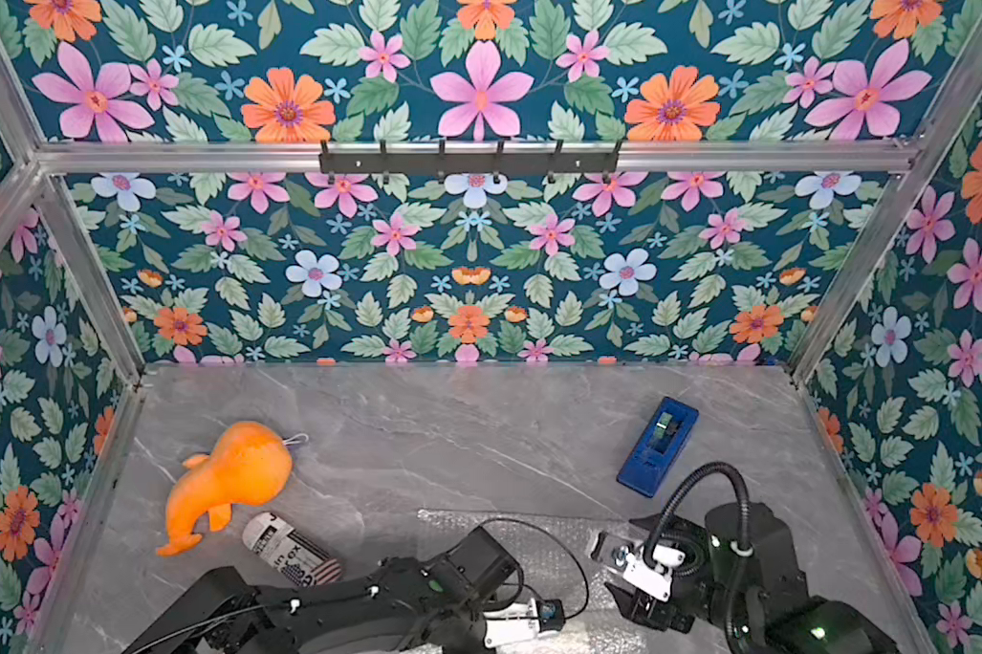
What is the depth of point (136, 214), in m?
1.030
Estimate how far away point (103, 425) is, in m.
1.192
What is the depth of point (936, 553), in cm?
95.7
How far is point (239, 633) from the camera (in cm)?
51.6
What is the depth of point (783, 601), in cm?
59.4
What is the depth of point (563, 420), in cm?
115.3
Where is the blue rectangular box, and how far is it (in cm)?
(654, 456), 104.1 cm
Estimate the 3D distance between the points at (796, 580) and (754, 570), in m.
0.039
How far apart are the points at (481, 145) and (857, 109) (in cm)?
49.2
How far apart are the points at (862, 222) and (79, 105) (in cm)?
111.5
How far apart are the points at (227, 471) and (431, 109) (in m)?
0.567
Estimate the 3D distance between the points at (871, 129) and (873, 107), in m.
0.034
